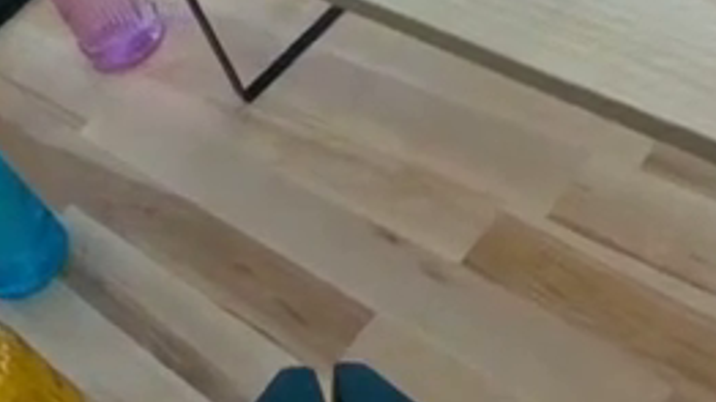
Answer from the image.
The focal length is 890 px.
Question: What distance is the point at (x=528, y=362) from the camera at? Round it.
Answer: 17 in

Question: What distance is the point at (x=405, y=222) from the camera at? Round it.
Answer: 19 in

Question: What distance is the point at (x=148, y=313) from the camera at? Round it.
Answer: 20 in

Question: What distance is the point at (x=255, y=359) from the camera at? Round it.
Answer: 18 in

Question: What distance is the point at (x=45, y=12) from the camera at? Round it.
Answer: 28 in

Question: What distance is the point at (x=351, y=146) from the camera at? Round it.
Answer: 21 in

